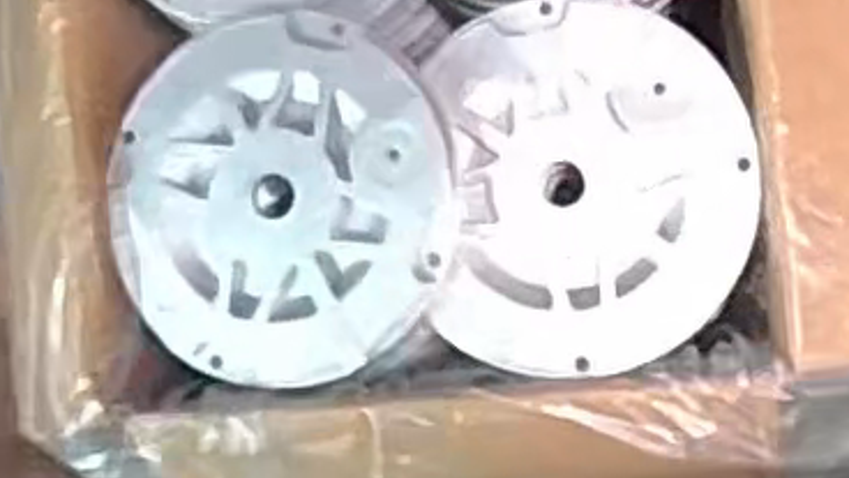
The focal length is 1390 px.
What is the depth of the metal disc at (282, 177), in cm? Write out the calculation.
Opposite edges: (287, 12), (287, 392)
True size ≈ 14.2 cm
Size in pixels = 392 − 12 = 380 px
Distance = focal length × true size ÷ size in pixels = 1390 × 14.2 ÷ 380 = 51.9 cm
